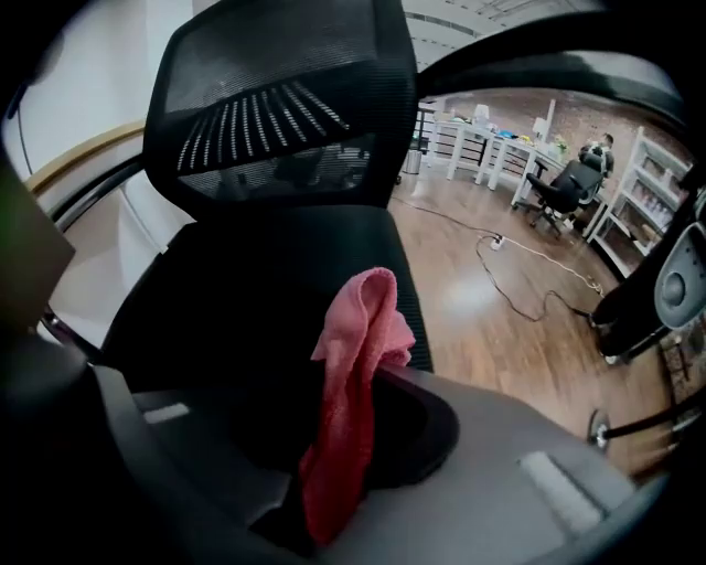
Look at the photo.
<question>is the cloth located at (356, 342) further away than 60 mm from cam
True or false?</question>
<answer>true</answer>
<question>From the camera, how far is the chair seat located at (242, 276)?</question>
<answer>Roughly 201 mm.</answer>
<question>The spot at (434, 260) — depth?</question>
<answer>Roughly 858 mm.</answer>
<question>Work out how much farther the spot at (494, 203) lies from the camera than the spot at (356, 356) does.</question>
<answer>By about 1345 mm.</answer>
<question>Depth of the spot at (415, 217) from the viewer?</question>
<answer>1167 mm, roughly.</answer>
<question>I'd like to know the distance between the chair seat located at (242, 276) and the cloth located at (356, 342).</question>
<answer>It comes to 189 mm.</answer>
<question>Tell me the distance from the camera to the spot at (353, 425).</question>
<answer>That's 83 mm.</answer>
